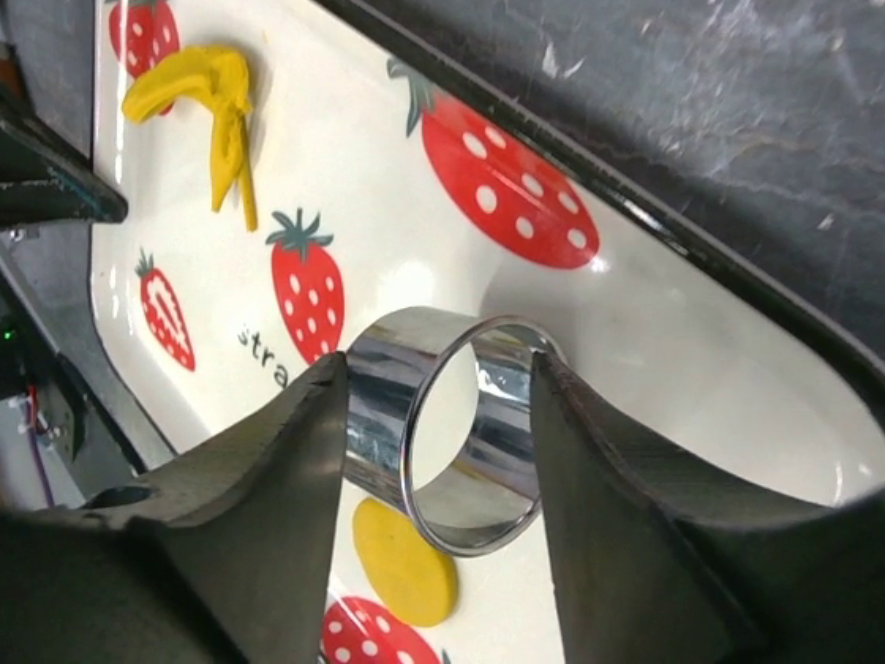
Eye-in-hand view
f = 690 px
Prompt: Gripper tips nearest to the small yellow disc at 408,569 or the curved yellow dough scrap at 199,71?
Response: The small yellow disc

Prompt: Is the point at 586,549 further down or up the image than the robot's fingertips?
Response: Down

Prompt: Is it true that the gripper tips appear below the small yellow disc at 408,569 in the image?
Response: No

